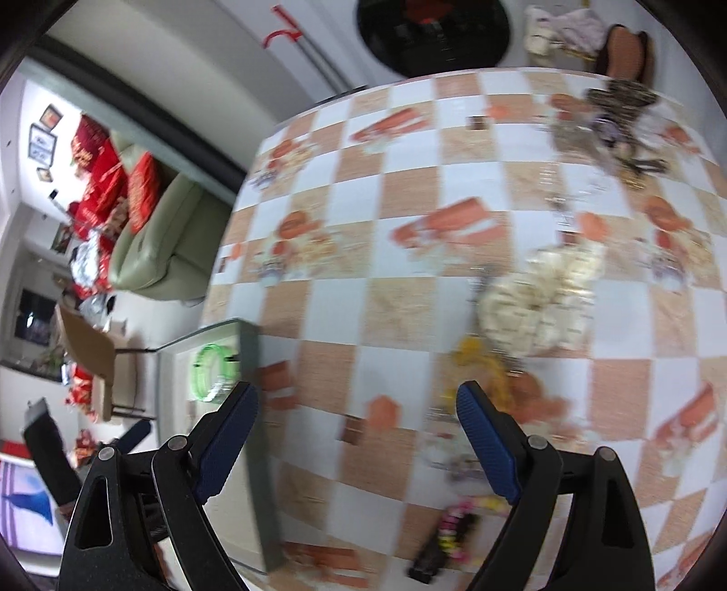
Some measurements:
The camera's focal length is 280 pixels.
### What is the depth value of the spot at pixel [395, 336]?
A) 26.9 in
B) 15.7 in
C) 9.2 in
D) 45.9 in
C

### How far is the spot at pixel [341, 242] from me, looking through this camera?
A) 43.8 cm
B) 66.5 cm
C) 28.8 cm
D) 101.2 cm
C

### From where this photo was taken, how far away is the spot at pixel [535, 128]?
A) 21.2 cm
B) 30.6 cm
A

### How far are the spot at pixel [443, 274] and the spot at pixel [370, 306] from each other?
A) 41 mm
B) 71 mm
B

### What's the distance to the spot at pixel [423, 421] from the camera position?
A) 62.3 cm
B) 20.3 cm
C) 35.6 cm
B

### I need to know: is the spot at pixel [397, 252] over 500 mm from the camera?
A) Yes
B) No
B

